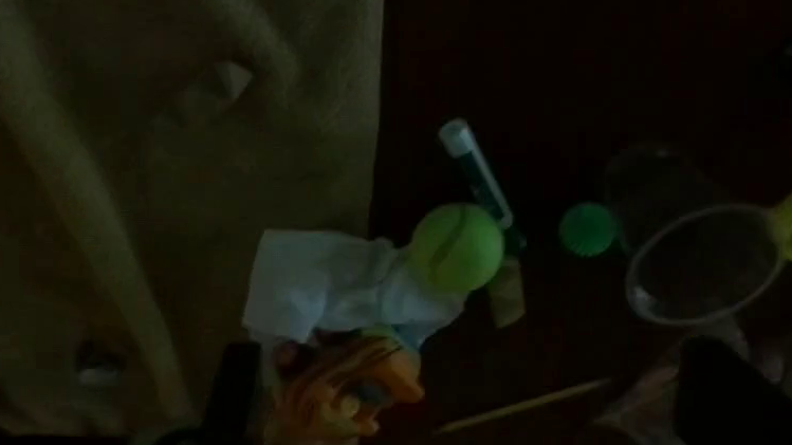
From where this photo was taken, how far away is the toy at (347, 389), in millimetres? 593 mm
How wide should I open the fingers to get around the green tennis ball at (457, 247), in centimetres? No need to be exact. 7 cm
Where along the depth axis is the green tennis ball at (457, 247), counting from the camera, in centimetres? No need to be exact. 51 cm
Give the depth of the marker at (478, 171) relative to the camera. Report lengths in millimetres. 516 mm
